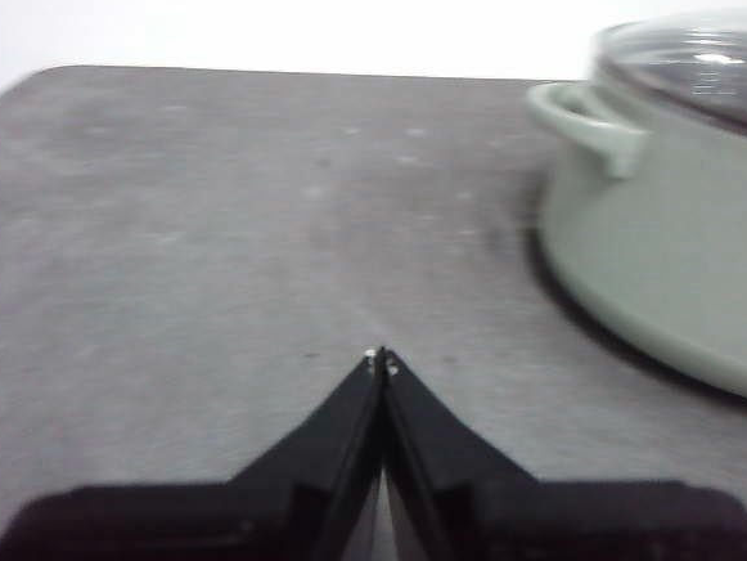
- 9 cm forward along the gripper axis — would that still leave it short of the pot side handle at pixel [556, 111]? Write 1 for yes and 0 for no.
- 1
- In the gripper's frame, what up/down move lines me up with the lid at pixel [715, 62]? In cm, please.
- Up 5.5 cm.
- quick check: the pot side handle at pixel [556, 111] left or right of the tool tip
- Right.
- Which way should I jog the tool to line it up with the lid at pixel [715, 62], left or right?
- Right.
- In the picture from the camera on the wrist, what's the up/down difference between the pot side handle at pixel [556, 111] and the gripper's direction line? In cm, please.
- Up 3.7 cm.
